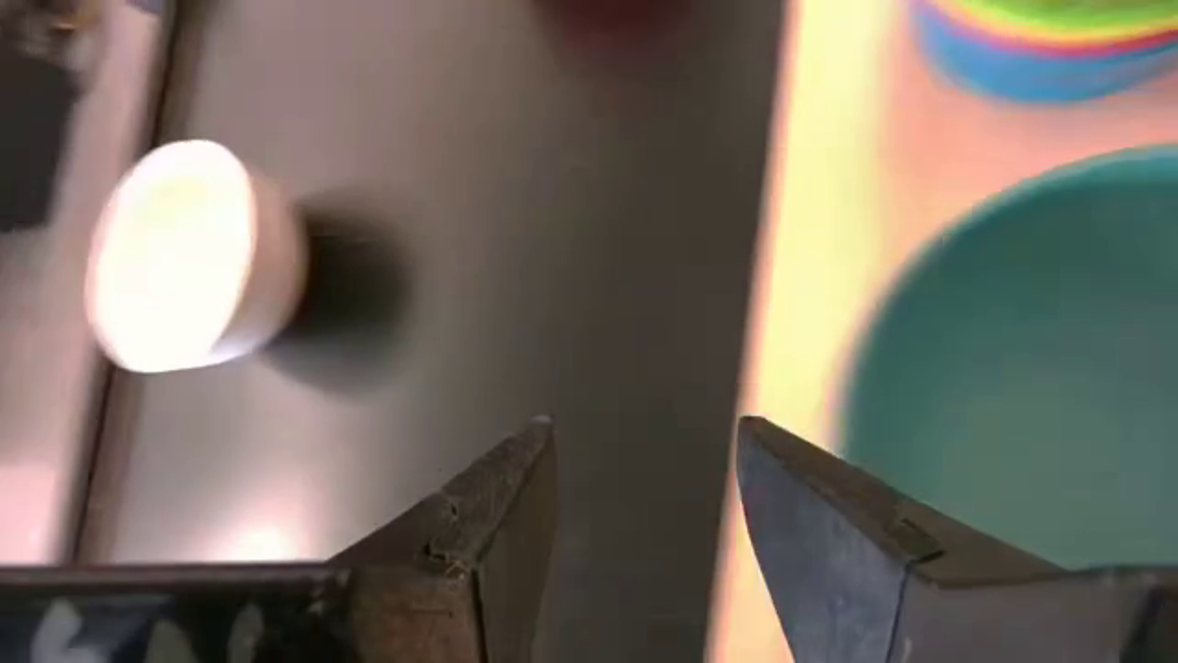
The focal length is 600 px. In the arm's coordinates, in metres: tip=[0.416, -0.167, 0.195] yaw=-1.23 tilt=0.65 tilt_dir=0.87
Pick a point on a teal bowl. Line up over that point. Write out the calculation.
Teal bowl: at (1007, 413)
Where the gripper would land: (760, 451)
Gap right in the picture: about 0.089 m
Gap up in the picture: about 0.012 m
Picture right, in the arm's axes = (cos(yaw), sin(yaw)) = (cos(-1.23), sin(-1.23)) = (0.334, -0.942)
Picture up, in the arm's axes = (-sin(yaw), cos(yaw)) = (0.942, 0.334)
Move = gap right * picture right + gap up * picture up = 0.089 * (0.334, -0.942) + 0.012 * (0.942, 0.334) = (0.041, -0.080) m
Goal = tip + move = (0.416, -0.167) + (0.041, -0.080) = (0.457, -0.247) m
Distance to move = sqrt(0.041^2 + (-0.080)^2) = 0.090 m
Already lined up (within 0.02 m)? 0.090 >= 0.02, so no
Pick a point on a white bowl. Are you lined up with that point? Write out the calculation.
White bowl: at (197, 249)
Where the gripper would land: (760, 451)
Gap right in the picture: about -0.382 m
Gap up in the picture: about 0.145 m
Picture right, in the arm's axes = (cos(yaw), sin(yaw)) = (cos(-1.23), sin(-1.23)) = (0.334, -0.942)
Picture up, in the arm's axes = (-sin(yaw), cos(yaw)) = (0.942, 0.334)
Move = gap right * picture right + gap up * picture up = -0.382 * (0.334, -0.942) + 0.145 * (0.942, 0.334) = (0.009, 0.408) m
Goal = tip + move = (0.416, -0.167) + (0.009, 0.408) = (0.425, 0.241) m
Distance to move = sqrt(0.009^2 + 0.408^2) = 0.408 m
Lined up (within 0.02 m)? 0.408 >= 0.02, so no
